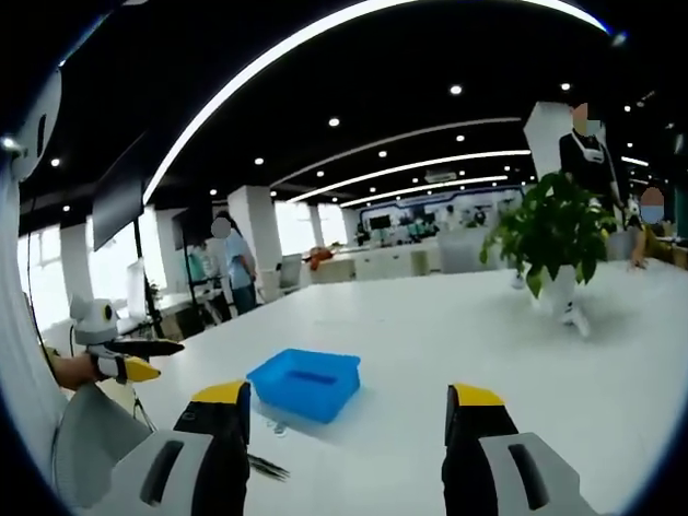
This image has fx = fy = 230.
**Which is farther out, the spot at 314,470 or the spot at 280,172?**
the spot at 280,172

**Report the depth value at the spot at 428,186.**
15.7 ft

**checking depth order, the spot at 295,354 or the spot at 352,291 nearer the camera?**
the spot at 295,354

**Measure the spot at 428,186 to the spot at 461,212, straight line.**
3.1 ft

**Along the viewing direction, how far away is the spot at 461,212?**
14.8 ft

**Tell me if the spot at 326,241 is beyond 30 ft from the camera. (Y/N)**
N

